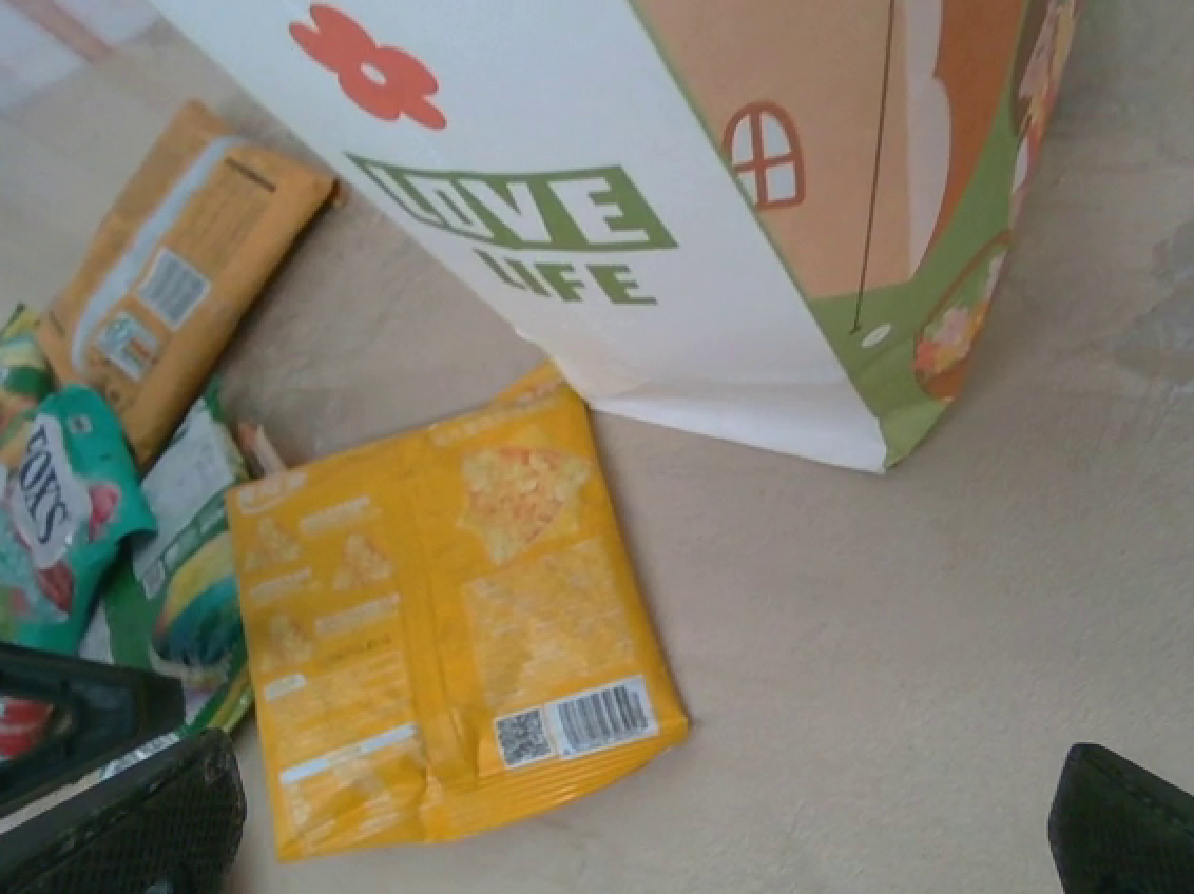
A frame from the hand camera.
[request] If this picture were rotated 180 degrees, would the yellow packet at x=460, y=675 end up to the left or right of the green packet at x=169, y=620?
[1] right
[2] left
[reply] 2
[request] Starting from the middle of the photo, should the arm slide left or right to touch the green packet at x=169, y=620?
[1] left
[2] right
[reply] 1
